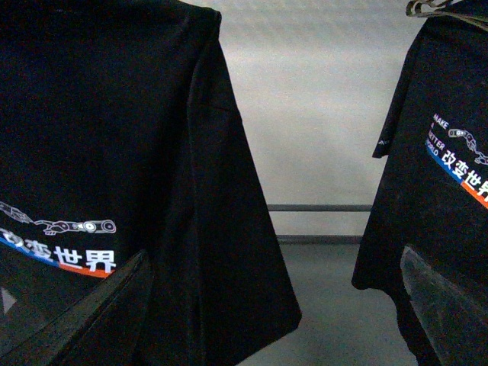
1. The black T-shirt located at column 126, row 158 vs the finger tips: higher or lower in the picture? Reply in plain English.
The black T-shirt located at column 126, row 158 is higher in the picture.
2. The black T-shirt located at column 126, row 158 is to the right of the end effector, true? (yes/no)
No
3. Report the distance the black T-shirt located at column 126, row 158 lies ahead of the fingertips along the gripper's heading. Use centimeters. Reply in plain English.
In the pointing direction, the distance still to close between the jaws and the black T-shirt located at column 126, row 158 is 14.7 cm.
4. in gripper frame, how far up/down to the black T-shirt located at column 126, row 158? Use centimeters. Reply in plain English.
In the tool frame, the vertical correction needed to align with the black T-shirt located at column 126, row 158 is 3.3 cm down.
